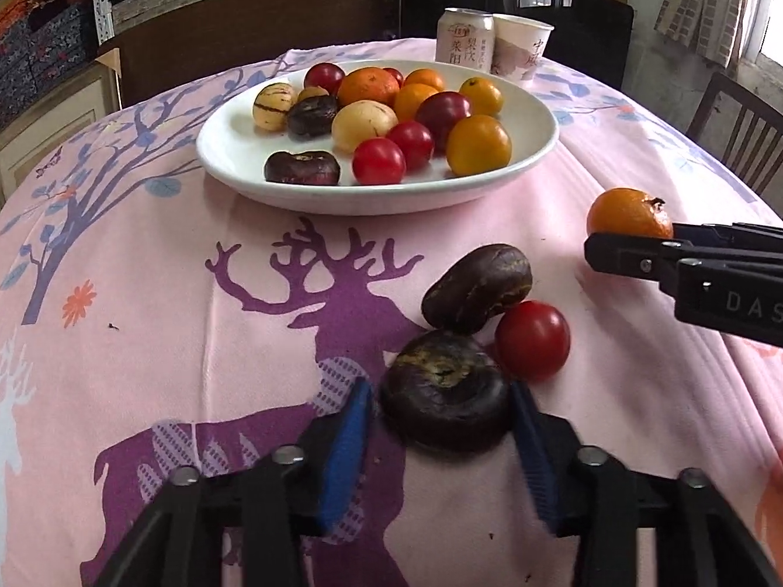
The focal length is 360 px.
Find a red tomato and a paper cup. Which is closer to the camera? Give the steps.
Red tomato: pixel (532, 334), depth ≈ 12.2 cm
Paper cup: pixel (519, 37), depth ≈ 31.2 cm
Depths: 12.2 < 31.2
Closer to the camera: red tomato
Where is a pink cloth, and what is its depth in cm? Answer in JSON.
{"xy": [162, 319], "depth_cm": 13.4}
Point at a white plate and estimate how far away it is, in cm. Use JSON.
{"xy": [234, 150], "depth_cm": 20.5}
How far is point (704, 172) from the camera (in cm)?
27.6
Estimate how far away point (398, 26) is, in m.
0.875
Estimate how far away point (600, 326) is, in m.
0.157
